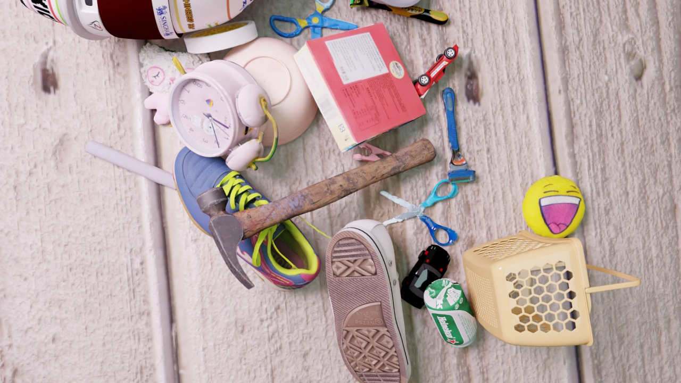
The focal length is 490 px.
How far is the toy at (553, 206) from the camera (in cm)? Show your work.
Opposite edges: (522, 207), (585, 207)
Actual size ~ 9.2 cm
Apparent size = 585 - 522 = 63 px
Distance = focal length * actual size / apparent size = 490 * 9.2 / 63 = 71.6 cm
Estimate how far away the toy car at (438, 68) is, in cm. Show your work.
Opposite edges: (457, 45), (416, 91)
Actual size ~ 8.8 cm
Apparent size = sqrt((457 - 416)**2 + (91 - 45)**2) = 62 px
Distance = focal length * actual size / apparent size = 490 * 8.8 / 62 = 69.5 cm
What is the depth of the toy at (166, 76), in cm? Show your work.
Opposite edges: (158, 46), (158, 124)
Actual size ~ 10.6 cm
Apparent size = 124 - 46 = 78 px
Distance = focal length * actual size / apparent size = 490 * 10.6 / 78 = 66.6 cm
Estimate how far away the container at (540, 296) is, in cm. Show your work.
Opposite edges: (465, 279), (640, 280)
Actual size ~ 22.6 cm
Apparent size = sqrt((640 - 465)**2 + (280 - 279)**2) = 175 px
Distance = focal length * actual size / apparent size = 490 * 22.6 / 175 = 63.3 cm
